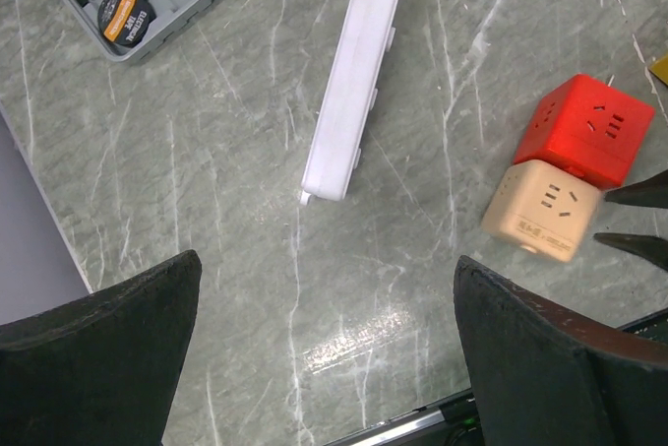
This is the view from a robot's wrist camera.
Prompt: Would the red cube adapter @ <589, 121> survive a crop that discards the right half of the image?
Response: No.

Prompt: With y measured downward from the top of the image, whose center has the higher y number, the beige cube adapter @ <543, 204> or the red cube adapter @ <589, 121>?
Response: The beige cube adapter.

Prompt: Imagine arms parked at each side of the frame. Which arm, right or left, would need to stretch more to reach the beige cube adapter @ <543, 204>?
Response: Left.

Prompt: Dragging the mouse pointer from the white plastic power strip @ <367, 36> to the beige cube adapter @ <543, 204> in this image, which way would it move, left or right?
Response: Right.

